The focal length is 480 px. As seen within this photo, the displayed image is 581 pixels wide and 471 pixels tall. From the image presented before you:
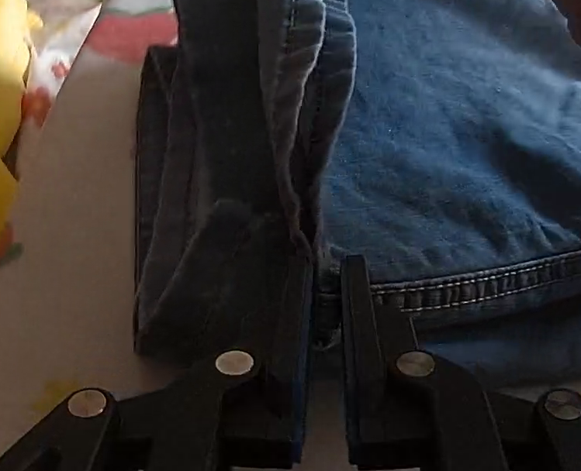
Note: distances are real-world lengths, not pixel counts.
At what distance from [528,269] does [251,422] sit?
119mm

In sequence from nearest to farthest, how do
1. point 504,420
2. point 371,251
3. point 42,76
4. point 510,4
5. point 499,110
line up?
1. point 504,420
2. point 371,251
3. point 499,110
4. point 510,4
5. point 42,76

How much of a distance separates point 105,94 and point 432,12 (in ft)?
0.641

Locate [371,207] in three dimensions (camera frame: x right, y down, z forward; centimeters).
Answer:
(2.8, -0.9, 16.7)

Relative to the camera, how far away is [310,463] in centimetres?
15.6

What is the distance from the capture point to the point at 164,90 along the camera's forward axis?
0.804ft

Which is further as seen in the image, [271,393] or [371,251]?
[371,251]

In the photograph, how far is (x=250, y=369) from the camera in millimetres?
81

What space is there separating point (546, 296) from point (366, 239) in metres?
0.071

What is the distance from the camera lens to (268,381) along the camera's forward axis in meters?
0.080

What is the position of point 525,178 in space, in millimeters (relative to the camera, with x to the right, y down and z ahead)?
(96, -21, 180)

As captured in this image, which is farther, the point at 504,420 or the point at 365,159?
the point at 365,159

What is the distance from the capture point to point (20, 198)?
0.677 ft

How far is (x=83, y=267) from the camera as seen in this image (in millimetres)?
190

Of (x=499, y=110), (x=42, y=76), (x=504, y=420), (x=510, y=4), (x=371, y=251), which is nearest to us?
(x=504, y=420)

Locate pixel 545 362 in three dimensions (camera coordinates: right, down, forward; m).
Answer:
(0.096, 0.052, 0.163)

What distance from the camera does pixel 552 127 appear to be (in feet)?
0.658

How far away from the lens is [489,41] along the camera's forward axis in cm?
24.0

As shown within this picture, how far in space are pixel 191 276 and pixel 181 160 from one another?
77mm

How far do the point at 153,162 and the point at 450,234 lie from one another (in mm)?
139

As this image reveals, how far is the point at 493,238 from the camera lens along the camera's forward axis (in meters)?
0.159

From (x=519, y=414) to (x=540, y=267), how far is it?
0.097 m

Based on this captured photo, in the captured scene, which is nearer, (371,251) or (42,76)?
(371,251)
